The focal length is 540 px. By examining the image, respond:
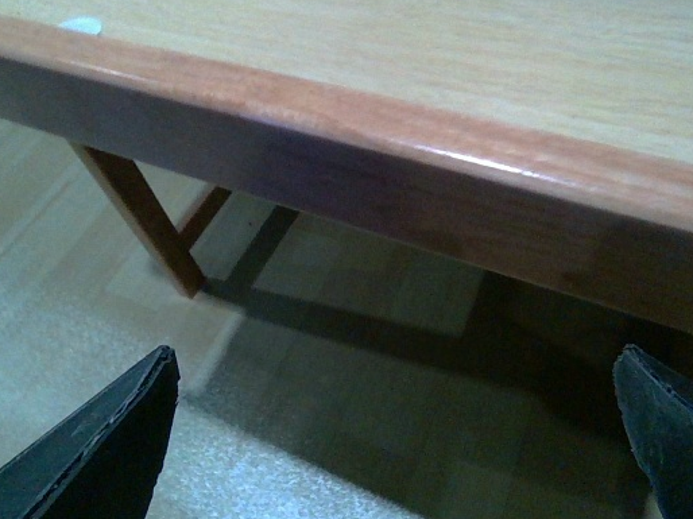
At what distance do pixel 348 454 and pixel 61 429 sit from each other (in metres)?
0.78

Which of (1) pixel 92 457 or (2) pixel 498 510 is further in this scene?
(2) pixel 498 510

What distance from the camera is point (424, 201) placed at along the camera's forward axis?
159 millimetres

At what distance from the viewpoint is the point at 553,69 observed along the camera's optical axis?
185 millimetres

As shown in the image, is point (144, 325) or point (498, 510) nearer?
point (498, 510)

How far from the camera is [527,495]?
2.453ft

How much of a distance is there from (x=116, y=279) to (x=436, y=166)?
101.0 centimetres

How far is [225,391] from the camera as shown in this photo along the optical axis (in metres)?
0.88

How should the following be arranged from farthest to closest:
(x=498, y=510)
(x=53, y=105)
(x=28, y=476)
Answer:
1. (x=498, y=510)
2. (x=53, y=105)
3. (x=28, y=476)

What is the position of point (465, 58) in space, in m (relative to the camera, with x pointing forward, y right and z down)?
(0.193, 0.044, -0.073)

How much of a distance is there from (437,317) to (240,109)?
78.8 centimetres

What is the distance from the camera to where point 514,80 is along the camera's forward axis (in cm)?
18.3

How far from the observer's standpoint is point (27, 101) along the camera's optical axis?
0.23 meters

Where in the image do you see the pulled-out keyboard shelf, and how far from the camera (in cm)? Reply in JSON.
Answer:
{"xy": [362, 135], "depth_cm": 15.2}

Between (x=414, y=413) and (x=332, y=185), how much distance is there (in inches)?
28.18

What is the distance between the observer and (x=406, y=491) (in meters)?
0.77

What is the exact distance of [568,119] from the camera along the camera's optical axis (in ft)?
0.56

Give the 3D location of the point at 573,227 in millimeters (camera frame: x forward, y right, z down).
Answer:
(139, 59, -8)
